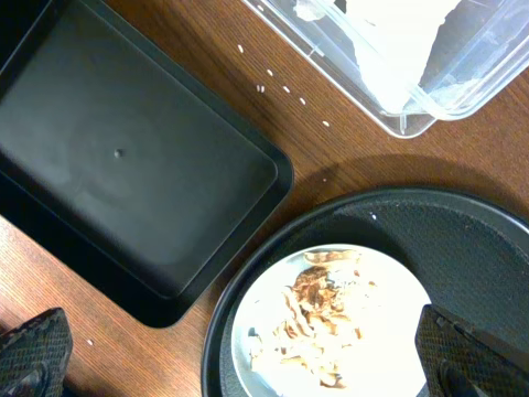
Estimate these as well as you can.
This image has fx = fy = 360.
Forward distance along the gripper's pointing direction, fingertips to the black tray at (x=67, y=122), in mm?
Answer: Still 249mm.
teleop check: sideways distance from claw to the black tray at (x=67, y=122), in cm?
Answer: I'd say 16.2cm left.
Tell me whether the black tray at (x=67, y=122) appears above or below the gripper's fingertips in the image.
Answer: The black tray at (x=67, y=122) appears above the gripper's fingertips in the image.
